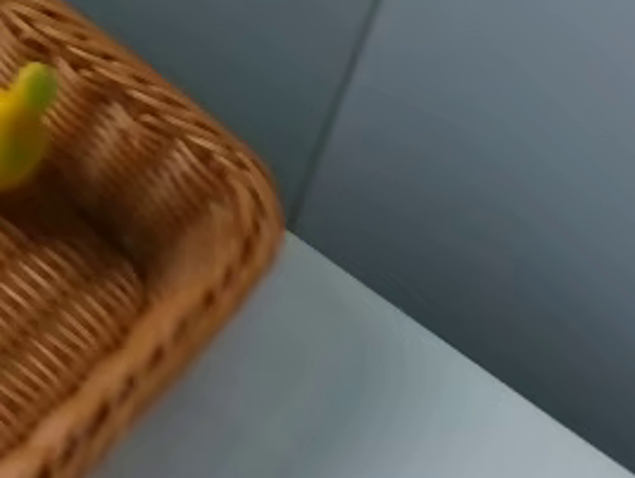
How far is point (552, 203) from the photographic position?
2.287 ft

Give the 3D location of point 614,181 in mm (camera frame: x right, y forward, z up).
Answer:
(135, 656, 26)

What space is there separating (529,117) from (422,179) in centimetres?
11.1

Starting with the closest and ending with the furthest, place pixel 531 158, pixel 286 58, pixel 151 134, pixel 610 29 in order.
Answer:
pixel 151 134
pixel 610 29
pixel 531 158
pixel 286 58

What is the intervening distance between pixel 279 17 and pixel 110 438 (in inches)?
13.27

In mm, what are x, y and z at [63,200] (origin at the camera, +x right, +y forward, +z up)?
(-96, 552, 14)

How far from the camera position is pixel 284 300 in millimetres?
567

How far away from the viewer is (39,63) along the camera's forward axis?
500 mm

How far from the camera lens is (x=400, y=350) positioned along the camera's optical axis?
1.868 feet

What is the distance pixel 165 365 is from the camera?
47.8 centimetres

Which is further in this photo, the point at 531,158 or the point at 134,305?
the point at 531,158

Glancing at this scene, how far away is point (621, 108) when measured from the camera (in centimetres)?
62.1

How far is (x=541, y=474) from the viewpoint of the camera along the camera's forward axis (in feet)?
1.836

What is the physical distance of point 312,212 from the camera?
2.886 feet

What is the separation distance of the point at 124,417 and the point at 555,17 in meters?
0.265

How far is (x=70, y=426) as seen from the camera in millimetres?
462

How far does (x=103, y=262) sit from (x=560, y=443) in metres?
0.192

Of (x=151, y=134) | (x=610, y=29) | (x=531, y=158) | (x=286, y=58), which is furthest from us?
(x=286, y=58)

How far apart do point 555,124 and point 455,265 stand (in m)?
0.162

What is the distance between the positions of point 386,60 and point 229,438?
0.818ft

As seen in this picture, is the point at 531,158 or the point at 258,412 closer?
the point at 258,412

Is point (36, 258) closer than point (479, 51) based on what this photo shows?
Yes

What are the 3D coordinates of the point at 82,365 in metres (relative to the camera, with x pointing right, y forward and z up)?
(-0.085, 0.522, -0.045)
